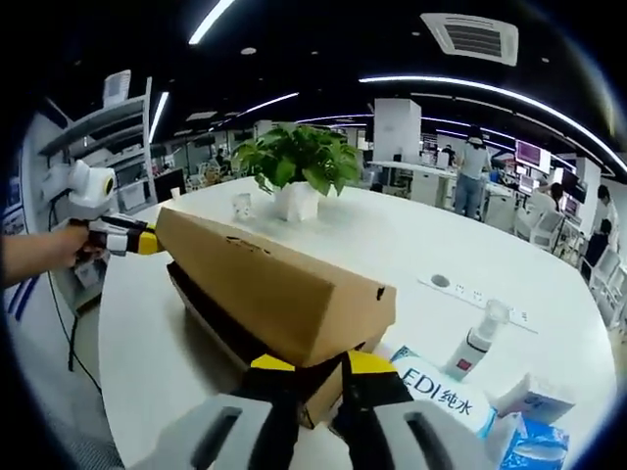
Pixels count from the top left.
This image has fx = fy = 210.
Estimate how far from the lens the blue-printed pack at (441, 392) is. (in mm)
124 millimetres or so.
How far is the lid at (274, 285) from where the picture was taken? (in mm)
84 millimetres.
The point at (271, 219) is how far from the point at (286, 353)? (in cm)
Roughly 62 centimetres.
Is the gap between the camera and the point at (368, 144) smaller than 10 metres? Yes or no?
yes
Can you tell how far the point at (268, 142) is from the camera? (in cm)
Depth: 42 centimetres.
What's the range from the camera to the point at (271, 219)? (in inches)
Depth: 26 inches.
